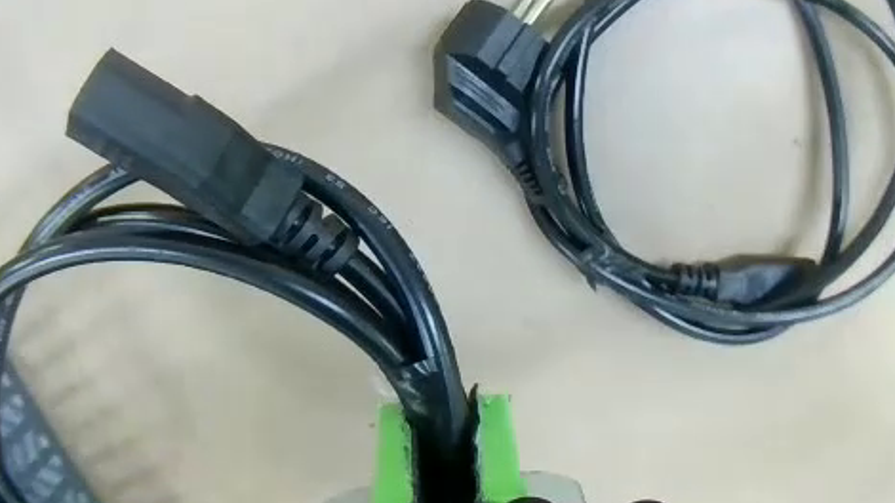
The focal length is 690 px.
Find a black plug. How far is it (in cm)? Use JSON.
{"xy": [486, 56], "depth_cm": 20.2}
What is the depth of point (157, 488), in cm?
28.9
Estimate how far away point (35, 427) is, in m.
0.270
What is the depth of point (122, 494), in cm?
29.0
